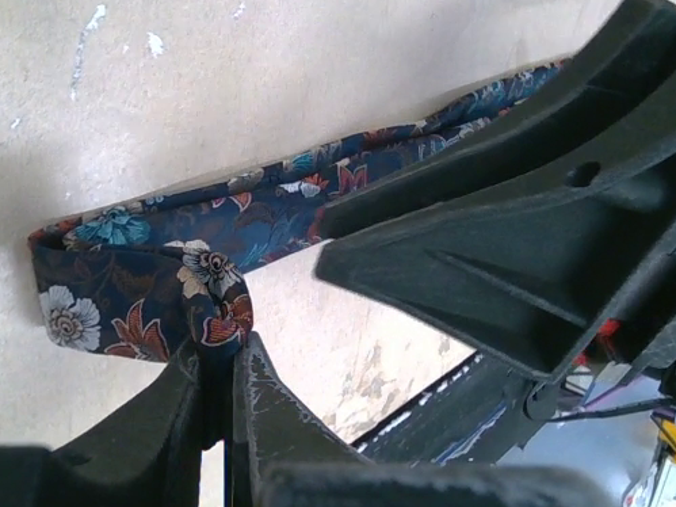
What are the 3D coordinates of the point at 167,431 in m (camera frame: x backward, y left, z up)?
(-0.084, 0.025, -0.026)

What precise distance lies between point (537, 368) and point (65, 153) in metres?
0.161

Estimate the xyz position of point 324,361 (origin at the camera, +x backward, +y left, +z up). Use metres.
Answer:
(-0.302, 0.008, -0.055)

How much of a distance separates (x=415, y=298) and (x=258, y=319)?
91 millimetres

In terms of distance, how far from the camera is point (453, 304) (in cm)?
19.2

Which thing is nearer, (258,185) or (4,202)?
(4,202)

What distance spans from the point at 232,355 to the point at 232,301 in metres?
0.018

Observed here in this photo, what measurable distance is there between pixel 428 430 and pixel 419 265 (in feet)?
0.801

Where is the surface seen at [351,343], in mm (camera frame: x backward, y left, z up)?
(-314, -6, -48)

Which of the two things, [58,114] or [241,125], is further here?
[241,125]

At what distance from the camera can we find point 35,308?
18.1 centimetres

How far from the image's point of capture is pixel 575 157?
0.165 m

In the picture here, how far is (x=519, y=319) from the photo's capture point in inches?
7.54

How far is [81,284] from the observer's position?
162mm

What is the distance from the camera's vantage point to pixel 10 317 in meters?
0.175

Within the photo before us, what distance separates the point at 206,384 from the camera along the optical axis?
10.6cm

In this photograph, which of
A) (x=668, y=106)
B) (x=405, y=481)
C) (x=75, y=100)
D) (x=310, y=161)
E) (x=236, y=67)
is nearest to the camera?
(x=405, y=481)

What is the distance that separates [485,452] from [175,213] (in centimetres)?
35.2

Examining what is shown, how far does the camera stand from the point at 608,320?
0.608ft

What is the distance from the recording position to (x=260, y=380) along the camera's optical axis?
0.109m

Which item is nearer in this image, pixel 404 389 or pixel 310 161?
pixel 310 161

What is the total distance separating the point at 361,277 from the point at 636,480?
0.826 meters

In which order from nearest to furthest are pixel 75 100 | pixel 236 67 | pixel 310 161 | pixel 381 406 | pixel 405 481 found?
pixel 405 481
pixel 75 100
pixel 236 67
pixel 310 161
pixel 381 406
